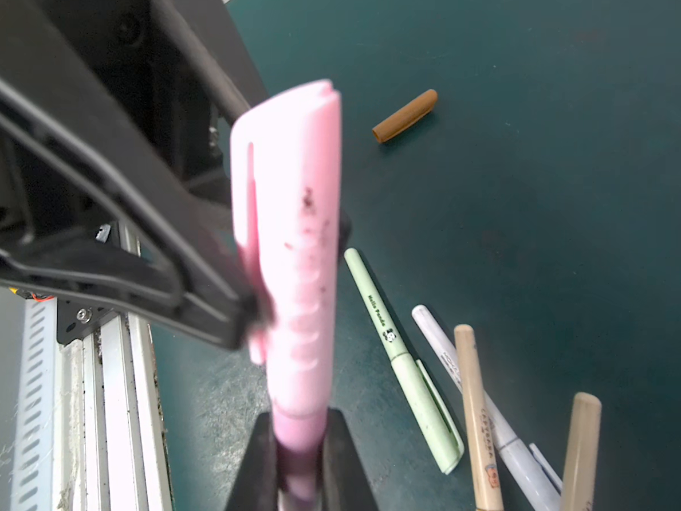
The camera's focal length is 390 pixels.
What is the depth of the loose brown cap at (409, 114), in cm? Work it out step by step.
Actual span: about 5.9 cm
Edge pixels: (376, 138), (437, 95)
Span in pixels = sqrt((437 - 376)^2 + (138 - 95)^2) = 75 px
Depth = focal length * actual span / span in pixels = 390 * 5.9 / 75 = 30.7 cm
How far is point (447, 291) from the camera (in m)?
0.251
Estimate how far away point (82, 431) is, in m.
0.302
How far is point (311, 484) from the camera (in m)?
0.070
